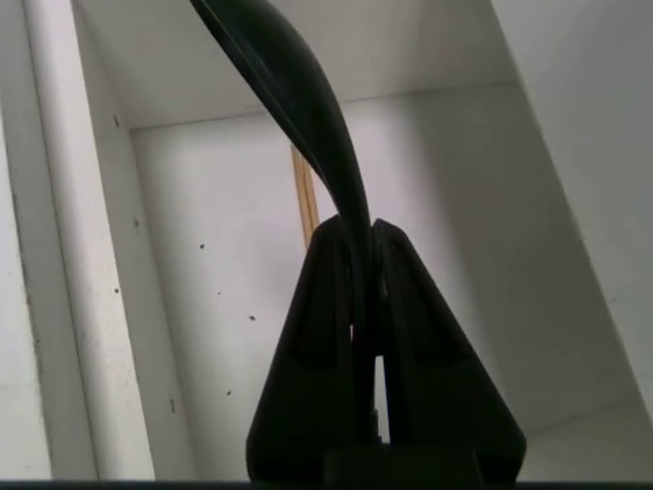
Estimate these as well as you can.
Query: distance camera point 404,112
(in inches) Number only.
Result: 13.7
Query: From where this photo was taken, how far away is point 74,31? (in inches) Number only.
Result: 7.5
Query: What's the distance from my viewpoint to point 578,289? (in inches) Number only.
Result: 13.4
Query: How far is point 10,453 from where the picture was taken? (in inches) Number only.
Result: 4.7
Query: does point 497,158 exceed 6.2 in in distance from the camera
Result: Yep.
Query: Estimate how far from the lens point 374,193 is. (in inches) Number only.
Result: 13.1
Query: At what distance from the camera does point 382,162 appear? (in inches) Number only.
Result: 13.3
